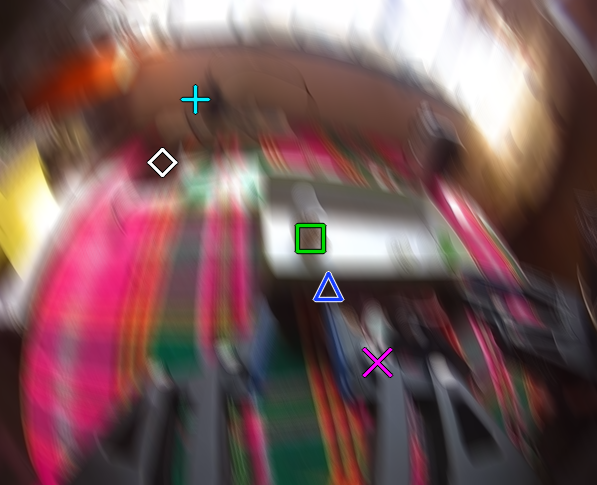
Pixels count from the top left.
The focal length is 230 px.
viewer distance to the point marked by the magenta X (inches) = 3
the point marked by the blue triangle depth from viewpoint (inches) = 7
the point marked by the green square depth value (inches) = 8
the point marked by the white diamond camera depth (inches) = 10
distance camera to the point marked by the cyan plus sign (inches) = 16
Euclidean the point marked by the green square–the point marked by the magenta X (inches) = 6
